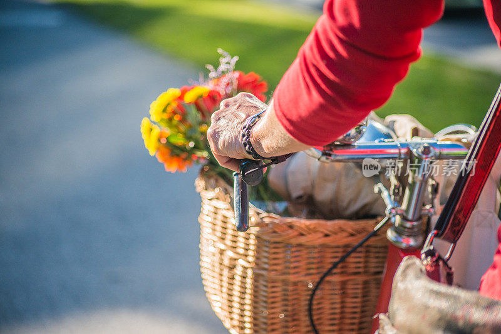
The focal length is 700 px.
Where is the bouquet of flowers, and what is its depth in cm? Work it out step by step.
Pixel: (193, 116)
Edge pixels: (157, 159), (237, 57)
Apparent size = √((237 − 157)² + (159 − 57)²) = 130 px
Actual size ≈ 21.1 cm
Distance from the camera = focal length × actual size / apparent size = 700 × 21.1 / 130 = 113.6 cm
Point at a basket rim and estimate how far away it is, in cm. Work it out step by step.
Pixel: (287, 224)
Edge pixels: (197, 190), (379, 242)
Apparent size = √((379 − 197)² + (242 − 190)²) = 189 px
Actual size ≈ 26.7 cm
Distance from the camera = focal length × actual size / apparent size = 700 × 26.7 / 189 = 98.9 cm
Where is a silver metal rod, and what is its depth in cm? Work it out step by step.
Pixel: (387, 151)
Edge pixels: (307, 153), (466, 148)
Apparent size = √((466 − 307)² + (153 − 148)²) = 159 px
Actual size ≈ 21.0 cm
Distance from the camera = focal length × actual size / apparent size = 700 × 21.0 / 159 = 92.5 cm
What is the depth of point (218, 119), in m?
0.89
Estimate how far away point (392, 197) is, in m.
0.96
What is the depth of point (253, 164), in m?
0.85
